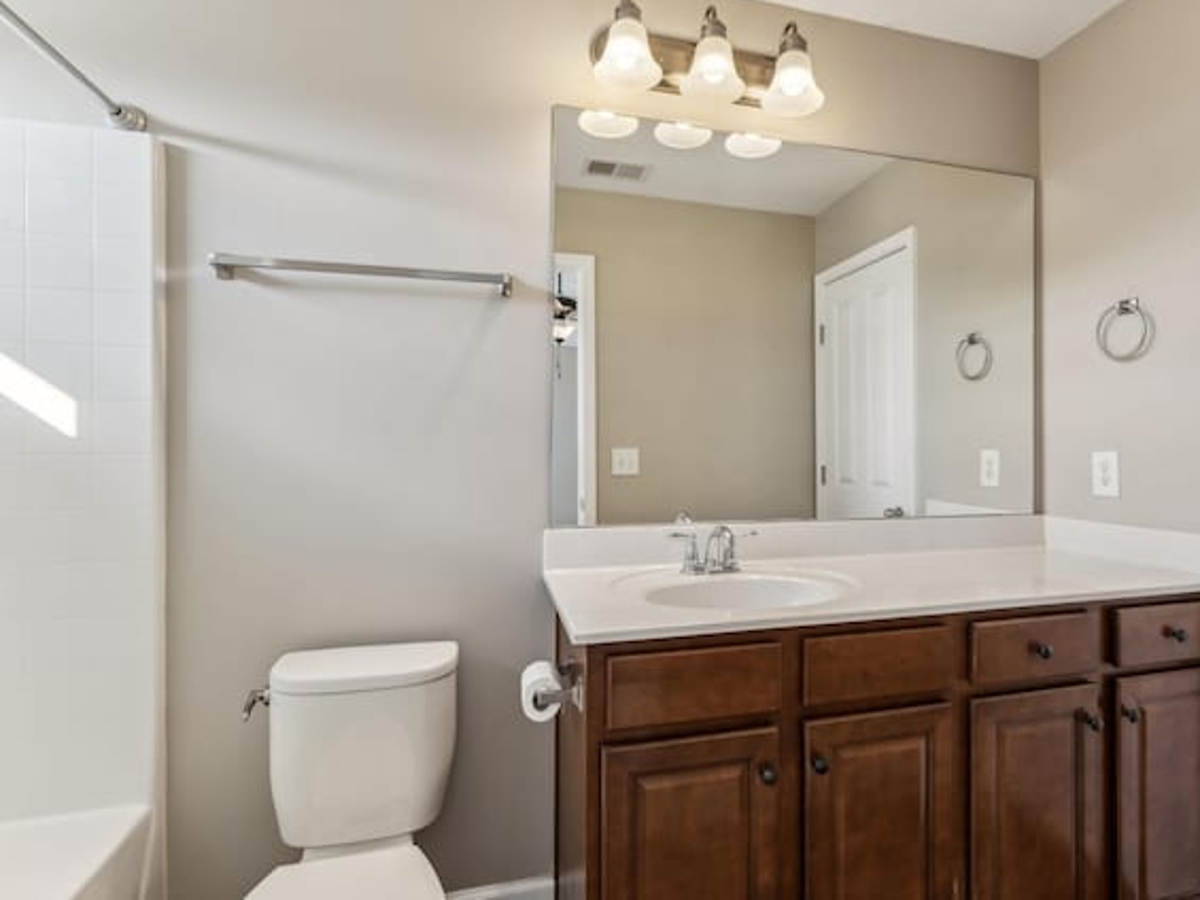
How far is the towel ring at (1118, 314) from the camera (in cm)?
183.1
